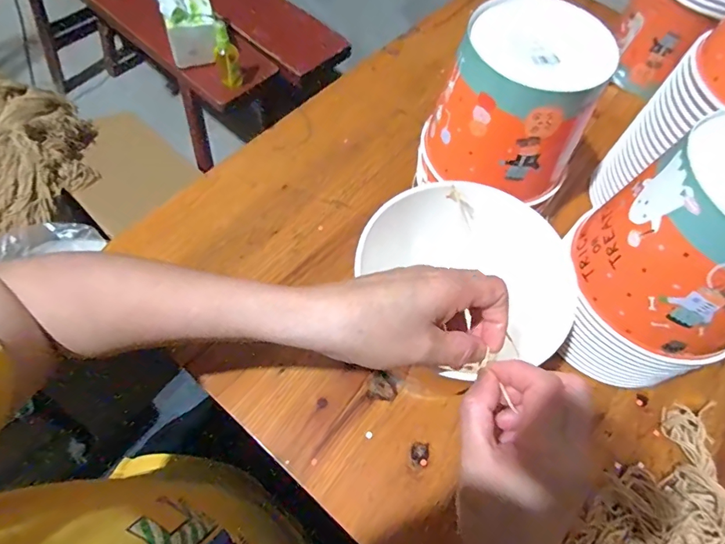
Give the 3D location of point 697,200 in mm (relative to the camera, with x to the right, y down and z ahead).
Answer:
(215, -46, 272)

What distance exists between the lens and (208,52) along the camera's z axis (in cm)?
84.8

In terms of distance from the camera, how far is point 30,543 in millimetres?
213

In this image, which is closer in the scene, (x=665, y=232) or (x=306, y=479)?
(x=665, y=232)

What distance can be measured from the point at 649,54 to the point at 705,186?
17.04 inches

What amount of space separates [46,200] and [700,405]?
3.205 ft

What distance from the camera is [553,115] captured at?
361 mm

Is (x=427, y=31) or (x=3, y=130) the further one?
(x=3, y=130)

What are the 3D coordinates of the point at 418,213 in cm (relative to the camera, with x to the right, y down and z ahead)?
(4.8, -5.0, 36.7)

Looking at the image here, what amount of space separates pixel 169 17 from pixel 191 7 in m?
0.049

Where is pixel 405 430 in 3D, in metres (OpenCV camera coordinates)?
(0.040, 0.145, 0.394)

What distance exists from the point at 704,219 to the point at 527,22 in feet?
0.787

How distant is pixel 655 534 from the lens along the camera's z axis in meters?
0.341

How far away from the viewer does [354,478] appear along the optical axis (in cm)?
37.5

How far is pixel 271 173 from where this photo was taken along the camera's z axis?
52.7 centimetres

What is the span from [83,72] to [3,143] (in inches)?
36.60

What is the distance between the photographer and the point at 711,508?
34.9 centimetres

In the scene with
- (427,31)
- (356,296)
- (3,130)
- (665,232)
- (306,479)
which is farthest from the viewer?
(3,130)

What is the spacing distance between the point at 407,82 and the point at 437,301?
0.462 metres

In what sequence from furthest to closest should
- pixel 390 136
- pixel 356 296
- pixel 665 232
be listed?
pixel 390 136
pixel 665 232
pixel 356 296

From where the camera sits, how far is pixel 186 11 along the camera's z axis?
81.9 centimetres

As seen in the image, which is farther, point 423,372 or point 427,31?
point 427,31

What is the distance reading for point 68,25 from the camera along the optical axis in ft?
4.425
